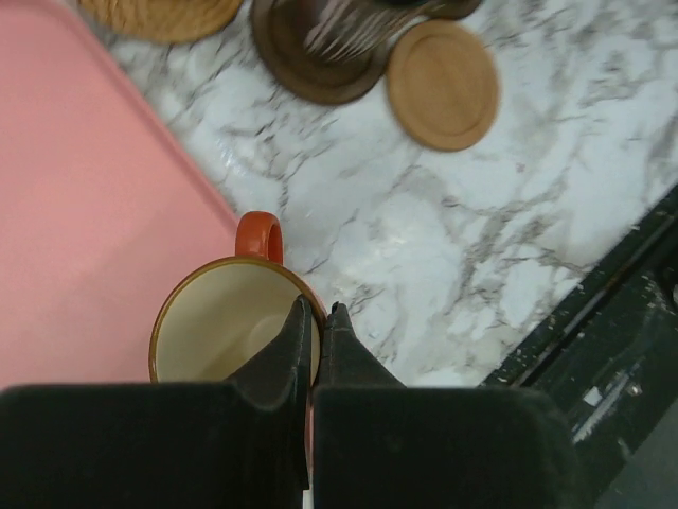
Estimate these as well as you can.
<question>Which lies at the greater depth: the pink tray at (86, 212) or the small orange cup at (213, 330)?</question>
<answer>The pink tray.</answer>
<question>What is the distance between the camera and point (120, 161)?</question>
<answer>About 8.8 inches.</answer>
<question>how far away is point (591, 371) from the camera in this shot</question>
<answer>About 13.6 inches.</answer>
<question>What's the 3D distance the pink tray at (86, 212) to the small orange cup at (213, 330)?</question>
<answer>About 4.6 inches.</answer>
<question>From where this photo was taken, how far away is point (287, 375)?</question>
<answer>About 3.3 inches.</answer>
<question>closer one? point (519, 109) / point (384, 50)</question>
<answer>Point (384, 50).</answer>
